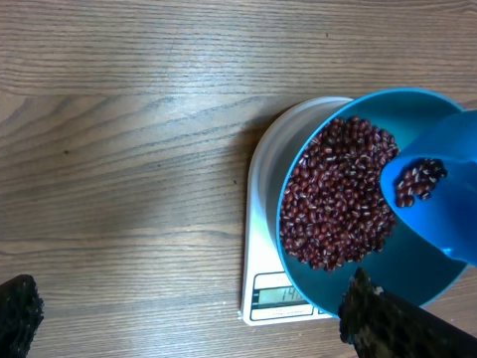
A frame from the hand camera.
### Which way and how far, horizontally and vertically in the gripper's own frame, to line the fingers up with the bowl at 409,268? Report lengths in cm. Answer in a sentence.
The in-plane displacement from the gripper axis to the bowl at 409,268 amounts to 17.6 centimeters right and 11.0 centimeters down.

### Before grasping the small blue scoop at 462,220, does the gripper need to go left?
no

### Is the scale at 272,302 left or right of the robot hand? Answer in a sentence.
Horizontally, the scale at 272,302 is offset from the gripper to the right.

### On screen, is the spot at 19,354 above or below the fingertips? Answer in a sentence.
The spot at 19,354 appears below the fingertips in the picture.

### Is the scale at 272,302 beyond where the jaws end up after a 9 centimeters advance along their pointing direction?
yes

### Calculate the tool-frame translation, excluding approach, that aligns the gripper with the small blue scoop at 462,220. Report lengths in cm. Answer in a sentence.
Aligning the claw with the small blue scoop at 462,220 in the end effector's frame takes 15.4 centimeters right and 3.0 centimeters down.

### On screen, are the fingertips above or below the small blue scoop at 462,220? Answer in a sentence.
In the photo, the fingertips are below the small blue scoop at 462,220.

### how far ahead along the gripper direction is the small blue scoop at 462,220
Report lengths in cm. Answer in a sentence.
Along where the gripper points, the separation between its tips and the small blue scoop at 462,220 is 8.5 centimeters.

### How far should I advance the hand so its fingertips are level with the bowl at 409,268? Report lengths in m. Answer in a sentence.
The gripper's remaining advance to be level with the bowl at 409,268 is 0.134 meters.

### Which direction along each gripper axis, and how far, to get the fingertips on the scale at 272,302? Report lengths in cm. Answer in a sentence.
Measured from the fingertips in the gripper's frame, the scale at 272,302 lies 7.5 centimeters right, 17.7 centimeters down and 16.1 centimeters forward.

